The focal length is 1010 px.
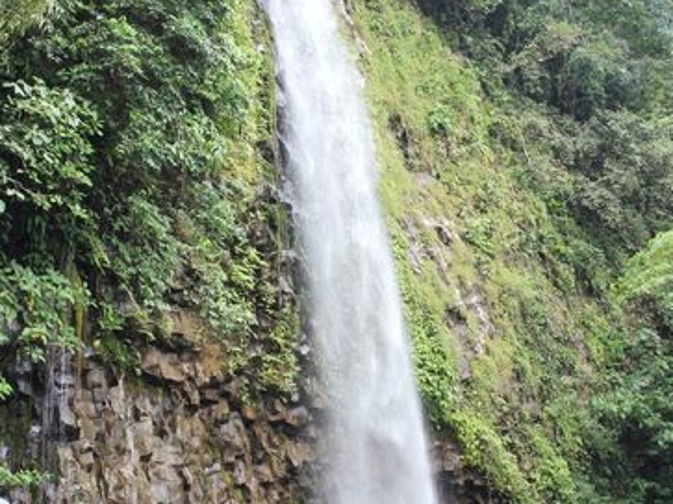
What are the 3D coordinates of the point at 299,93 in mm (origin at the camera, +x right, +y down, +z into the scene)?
(-479, -1982, 12868)

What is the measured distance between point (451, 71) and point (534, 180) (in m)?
2.32

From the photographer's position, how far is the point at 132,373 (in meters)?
8.93

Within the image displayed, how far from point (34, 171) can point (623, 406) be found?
9.67 m

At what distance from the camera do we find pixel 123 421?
28.5 feet

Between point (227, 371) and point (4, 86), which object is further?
point (227, 371)

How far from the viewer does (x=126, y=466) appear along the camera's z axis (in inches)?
337

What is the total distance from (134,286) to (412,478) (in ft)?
13.9

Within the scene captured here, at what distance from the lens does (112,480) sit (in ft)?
27.5

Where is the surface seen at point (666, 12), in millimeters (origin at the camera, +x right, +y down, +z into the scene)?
(6636, -4834, 21490)

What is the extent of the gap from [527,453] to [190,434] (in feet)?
18.5

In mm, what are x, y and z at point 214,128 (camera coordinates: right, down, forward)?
(-1094, -1093, 9037)

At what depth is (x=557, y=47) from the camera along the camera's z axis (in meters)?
19.1

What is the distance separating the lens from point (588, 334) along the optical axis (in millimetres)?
16220

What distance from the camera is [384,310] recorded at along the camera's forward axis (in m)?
12.1

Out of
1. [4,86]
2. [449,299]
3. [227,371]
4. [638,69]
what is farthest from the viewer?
[638,69]

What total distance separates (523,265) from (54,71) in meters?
9.09

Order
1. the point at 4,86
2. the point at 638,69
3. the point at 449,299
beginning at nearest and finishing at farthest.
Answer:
1. the point at 4,86
2. the point at 449,299
3. the point at 638,69

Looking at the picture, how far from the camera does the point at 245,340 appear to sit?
32.6ft

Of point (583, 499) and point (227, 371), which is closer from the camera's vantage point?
point (227, 371)

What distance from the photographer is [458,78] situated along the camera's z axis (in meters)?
17.6

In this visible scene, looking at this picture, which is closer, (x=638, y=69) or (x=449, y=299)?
(x=449, y=299)

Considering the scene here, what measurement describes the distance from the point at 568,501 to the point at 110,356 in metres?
7.32
